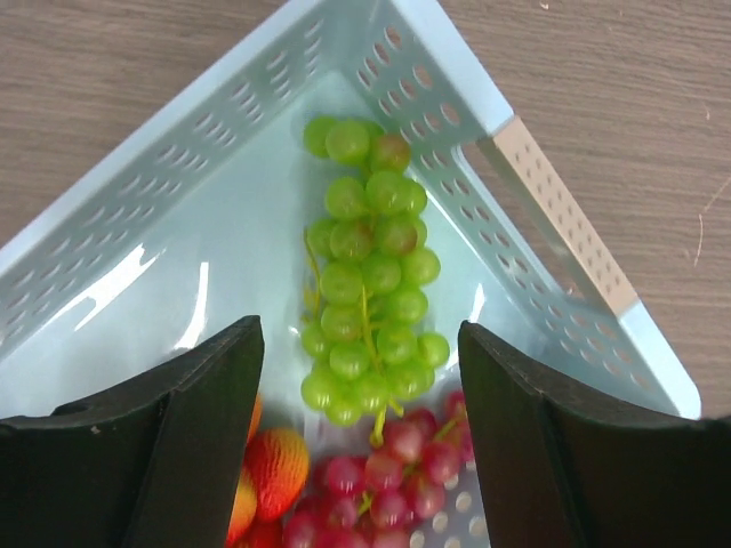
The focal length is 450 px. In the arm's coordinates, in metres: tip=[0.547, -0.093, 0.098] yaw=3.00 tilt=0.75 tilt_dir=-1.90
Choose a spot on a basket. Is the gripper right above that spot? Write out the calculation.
Basket: at (174, 240)
Where the gripper would land: (343, 302)
Error right in the image ≈ -0.075 m
Error up in the image ≈ 0.024 m
Image right, in the arm's axes = (cos(yaw), sin(yaw)) = (cos(3.00), sin(3.00)) = (-0.990, 0.141)
Image up, in the arm's axes = (-sin(yaw), cos(yaw)) = (-0.141, -0.990)
Move = error right × image right + error up × image up = -0.075 × (-0.990, 0.141) + 0.024 × (-0.141, -0.990) = (0.071, -0.034) m
Target = tip + move = (0.547, -0.093) + (0.071, -0.034) = (0.618, -0.127) m
Length of the move = √(0.071² + (-0.034)²) = 0.079 m
Lined up (within 0.02 m)? 0.079 ≥ 0.02, so no
